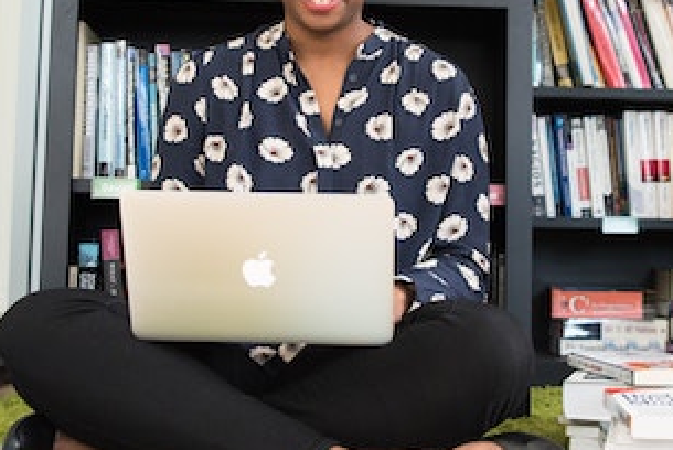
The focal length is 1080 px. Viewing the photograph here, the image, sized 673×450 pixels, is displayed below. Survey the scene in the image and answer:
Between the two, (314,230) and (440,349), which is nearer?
(314,230)

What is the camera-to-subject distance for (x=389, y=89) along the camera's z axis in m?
1.63

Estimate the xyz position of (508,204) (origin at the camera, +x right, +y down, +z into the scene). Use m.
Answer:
(0.30, -0.04, 1.86)

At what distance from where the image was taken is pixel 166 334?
121cm

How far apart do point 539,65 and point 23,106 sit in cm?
135

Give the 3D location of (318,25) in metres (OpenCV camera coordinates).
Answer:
(-0.03, -0.30, 1.61)

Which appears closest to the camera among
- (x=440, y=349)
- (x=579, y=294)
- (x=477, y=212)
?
(x=440, y=349)

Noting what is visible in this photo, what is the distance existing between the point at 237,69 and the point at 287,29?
0.34 ft

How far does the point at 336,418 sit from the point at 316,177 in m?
0.40

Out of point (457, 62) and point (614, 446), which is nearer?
point (614, 446)

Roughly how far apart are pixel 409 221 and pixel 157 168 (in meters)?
0.40

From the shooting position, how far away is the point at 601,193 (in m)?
2.81

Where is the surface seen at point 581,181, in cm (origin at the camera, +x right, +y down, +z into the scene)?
(63, -11, 281)

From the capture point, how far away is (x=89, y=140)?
2034 mm

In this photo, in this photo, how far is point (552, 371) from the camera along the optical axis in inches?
105

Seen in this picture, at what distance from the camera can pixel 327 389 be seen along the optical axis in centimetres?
137

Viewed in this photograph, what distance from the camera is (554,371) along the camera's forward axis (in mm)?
2661

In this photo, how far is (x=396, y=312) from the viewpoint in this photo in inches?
56.3

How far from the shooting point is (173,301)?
1.18 m

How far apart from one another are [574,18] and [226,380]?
1.74m

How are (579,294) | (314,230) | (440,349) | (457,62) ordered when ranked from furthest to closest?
(579,294) > (457,62) > (440,349) > (314,230)

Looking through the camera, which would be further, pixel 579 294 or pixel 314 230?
pixel 579 294

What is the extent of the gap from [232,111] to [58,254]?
42 cm
